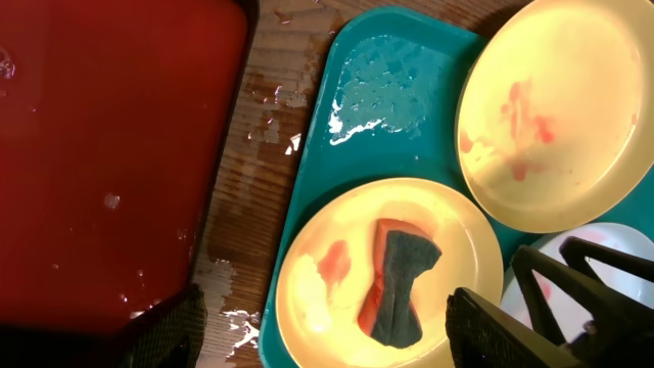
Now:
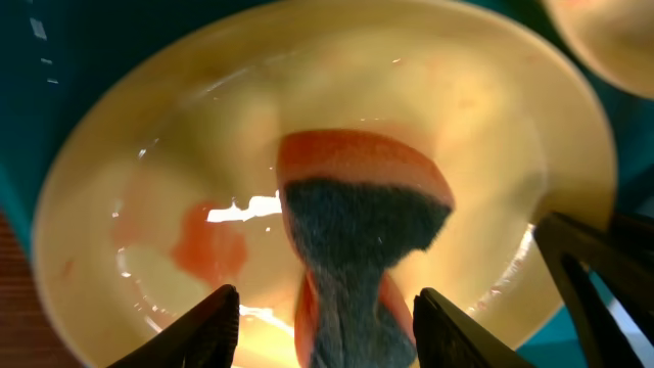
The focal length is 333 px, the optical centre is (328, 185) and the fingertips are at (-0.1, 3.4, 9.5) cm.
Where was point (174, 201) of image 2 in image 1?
[331, 238]
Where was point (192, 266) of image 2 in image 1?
[325, 272]
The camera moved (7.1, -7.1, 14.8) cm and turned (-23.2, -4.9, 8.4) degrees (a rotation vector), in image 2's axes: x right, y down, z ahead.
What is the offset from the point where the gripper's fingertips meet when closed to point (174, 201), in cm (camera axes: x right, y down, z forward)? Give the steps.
Match in image 1: (331, 238)
Lens distortion: small
Corrected for the turn = (331, 238) rotated by (23.2, 4.9, -8.4) degrees = (358, 98)
Disparity in x = 358 − 174 = 184 px
Pixels from centre = 358 − 328 = 30 px
Depth = (focal length × move right − pixels from centre × move ahead) / disparity = (333 × 7.1 − 30 × 14.8) / 184 = (2364.3 − 444) / 184 = 1920.3 / 184 = 10.4 cm
Right of the camera = (x − centre x) × depth / focal length = (174 − 328) × 10.4 / 333 = -4.8 cm
Down from the camera = (y − centre y) × depth / focal length = (201 − 185) × 10.4 / 333 = 0.5 cm
Offset = (right, down, depth) − fingertips = (-4.8, 0.5, 10.4) − (-0.1, 3.4, 9.5) = (-4.7, -2.9, 0.9) cm
Would the fingertips close on that exact spot? no
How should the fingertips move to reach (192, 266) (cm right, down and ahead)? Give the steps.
Match in image 1: (325, 272)
Lens distortion: small
Corrected for the turn = (325, 272) rotated by (23.2, 4.9, -8.4) degrees = (356, 133)
Disparity in x = 356 − 192 = 164 px
Pixels from centre = 356 − 328 = 28 px
Depth = (focal length × move right − pixels from centre × move ahead) / disparity = (333 × 7.1 − 28 × 14.8) / 164 = (2364.3 − 414.4) / 164 = 1949.9 / 164 = 11.9 cm
Right of the camera = (x − centre x) × depth / focal length = (192 − 328) × 11.9 / 333 = -4.9 cm
Down from the camera = (y − centre y) × depth / focal length = (266 − 185) × 11.9 / 333 = 2.9 cm
Offset = (right, down, depth) − fingertips = (-4.9, 2.9, 11.9) − (-0.1, 3.4, 9.5) = (-4.8, -0.5, 2.4) cm
Would the fingertips close on that exact spot? no
